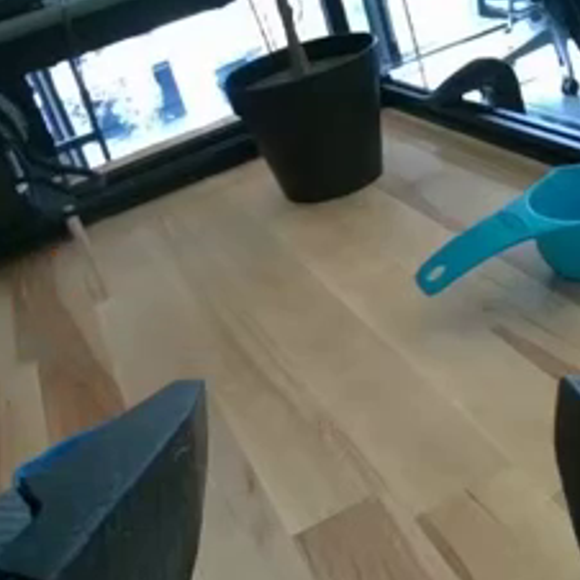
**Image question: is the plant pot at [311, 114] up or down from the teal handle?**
up

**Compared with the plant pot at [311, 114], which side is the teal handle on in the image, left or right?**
right

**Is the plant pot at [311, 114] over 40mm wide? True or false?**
true

